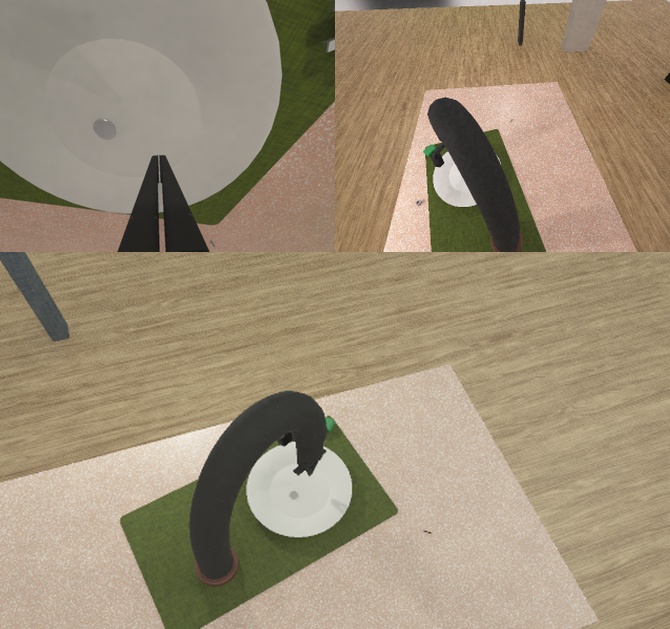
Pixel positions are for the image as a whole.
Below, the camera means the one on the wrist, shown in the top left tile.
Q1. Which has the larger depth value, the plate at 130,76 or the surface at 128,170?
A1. Farther: the surface at 128,170

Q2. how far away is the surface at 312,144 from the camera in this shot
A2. About 14.9 centimetres from the camera.

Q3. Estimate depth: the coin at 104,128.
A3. The depth is 11.9 centimetres.

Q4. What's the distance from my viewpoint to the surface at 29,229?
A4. Somewhere near 23.2 centimetres.

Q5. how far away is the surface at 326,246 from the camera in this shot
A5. Estimated at 29.2 centimetres.

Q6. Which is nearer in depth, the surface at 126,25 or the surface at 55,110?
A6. The surface at 126,25, I think.

